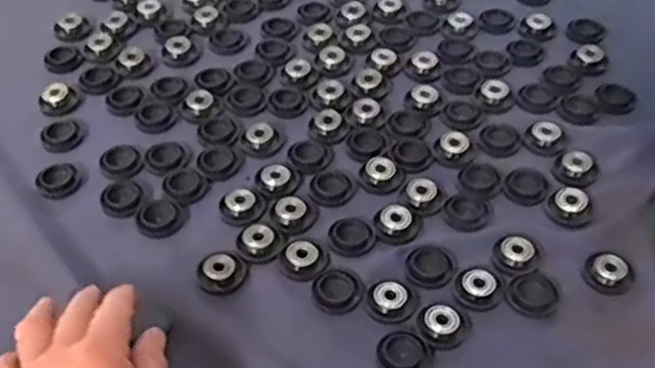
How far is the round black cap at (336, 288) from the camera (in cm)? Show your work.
Edges: (311, 291), (361, 291)
Real size ≈ 3.4 cm
Apparent size = 361 − 311 = 50 px
Focal length ≈ 750 px
Distance = focal length × real size ÷ apparent size = 750 × 3.4 ÷ 50 = 51.0 cm
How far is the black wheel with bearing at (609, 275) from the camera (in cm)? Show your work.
Edges: (583, 273), (634, 273)
Real size ≈ 3.4 cm
Apparent size = 634 − 583 = 51 px
Distance = focal length × real size ÷ apparent size = 750 × 3.4 ÷ 51 = 50.0 cm
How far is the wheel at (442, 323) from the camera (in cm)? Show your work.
Edges: (417, 325), (466, 325)
Real size ≈ 3.2 cm
Apparent size = 466 − 417 = 49 px
Distance = focal length × real size ÷ apparent size = 750 × 3.2 ÷ 49 = 49.0 cm
